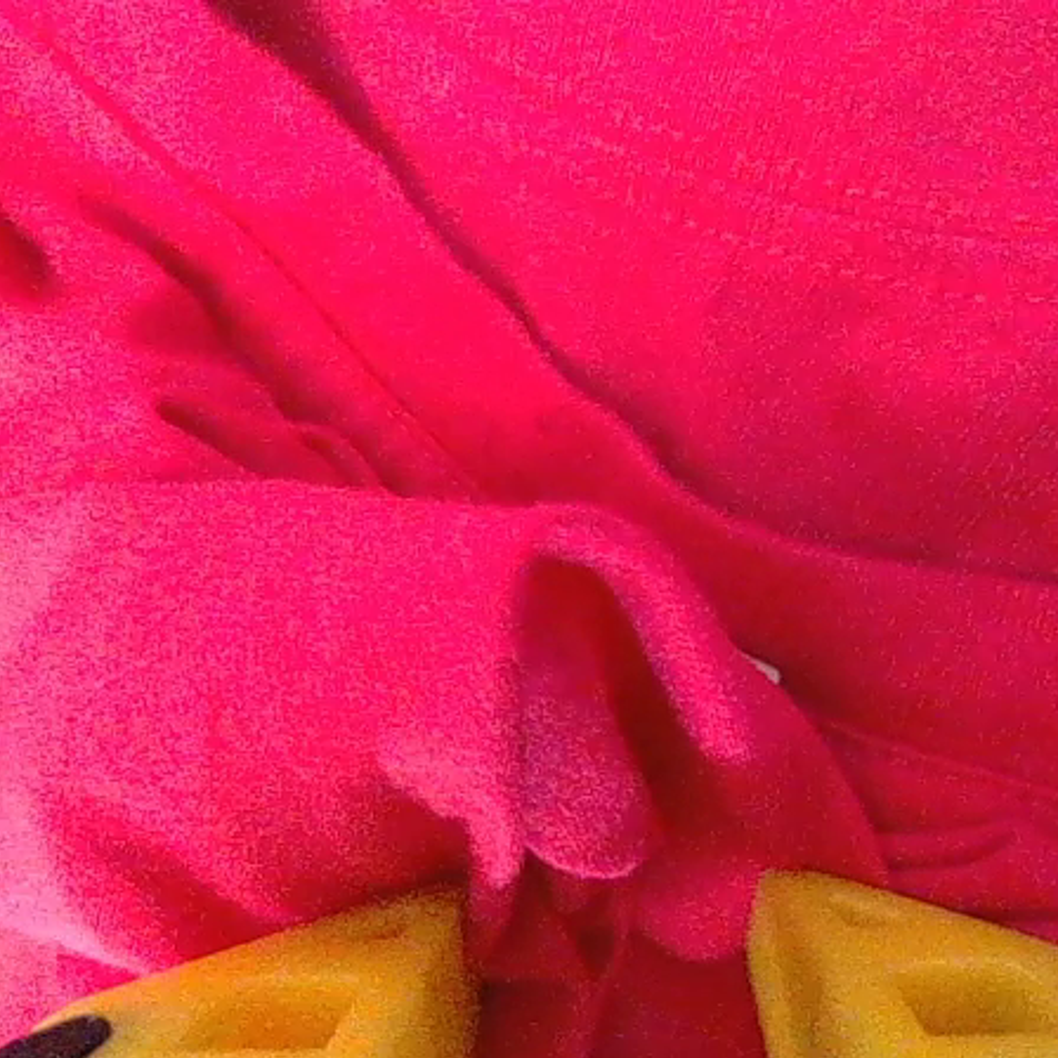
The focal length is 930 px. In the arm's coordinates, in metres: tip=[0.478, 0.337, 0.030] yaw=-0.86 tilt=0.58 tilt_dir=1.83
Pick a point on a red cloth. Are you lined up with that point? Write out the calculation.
Red cloth: at (905, 348)
Spot straight below the gripper: (627, 917)
Error right in the picture ≈ 0.023 m
Error up in the picture ≈ 0.056 m
Picture right, in the arm's axes = (cos(yaw), sin(yaw)) = (cos(-0.86), sin(-0.86)) = (0.652, -0.758)
Picture up, in the arm's axes = (-sin(yaw), cos(yaw)) = (0.758, 0.652)
Move = error right · picture right + error up · picture up = 0.023 · (0.652, -0.758) + 0.056 · (0.758, 0.652) = (0.057, 0.019) m
Goal = tip + move = (0.478, 0.337) + (0.057, 0.019) = (0.535, 0.356) m
Length of the move = √(0.057² + 0.019²) = 0.060 m
Lined up (within 0.02 m)? 0.060 ≥ 0.02, so no
